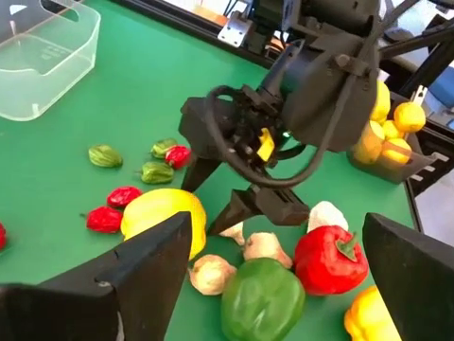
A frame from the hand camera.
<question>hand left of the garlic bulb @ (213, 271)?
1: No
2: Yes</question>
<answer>1</answer>
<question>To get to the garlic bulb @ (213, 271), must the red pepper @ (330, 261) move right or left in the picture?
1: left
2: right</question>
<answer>1</answer>
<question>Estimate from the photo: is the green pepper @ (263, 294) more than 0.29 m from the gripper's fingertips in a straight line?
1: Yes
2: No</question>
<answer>2</answer>
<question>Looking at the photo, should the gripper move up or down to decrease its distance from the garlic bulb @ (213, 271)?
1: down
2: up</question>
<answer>1</answer>
